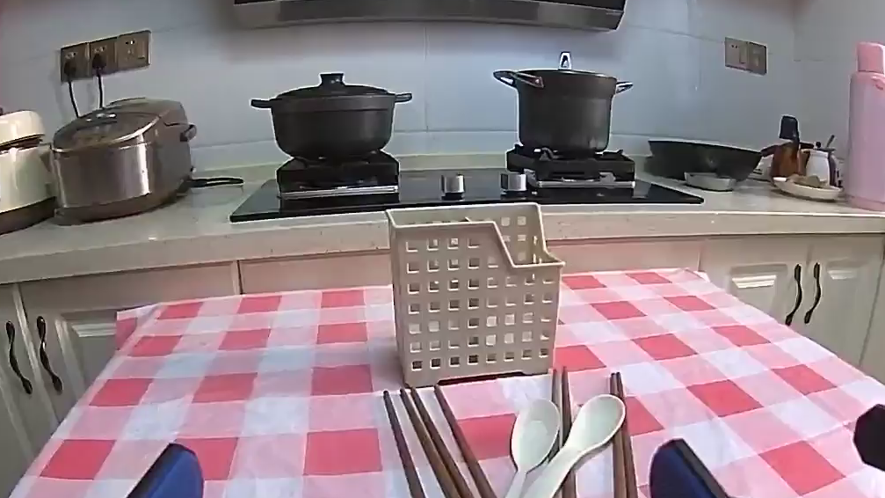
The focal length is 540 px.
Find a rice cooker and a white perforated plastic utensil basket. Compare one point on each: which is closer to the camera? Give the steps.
Rice cooker: at (2, 187), depth ~ 81.2 cm
White perforated plastic utensil basket: at (475, 279), depth ~ 46.4 cm
Compare the depths: 46.4 < 81.2
Answer: white perforated plastic utensil basket
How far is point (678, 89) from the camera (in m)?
1.347
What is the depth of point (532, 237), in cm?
53.5
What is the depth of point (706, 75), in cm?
134.3
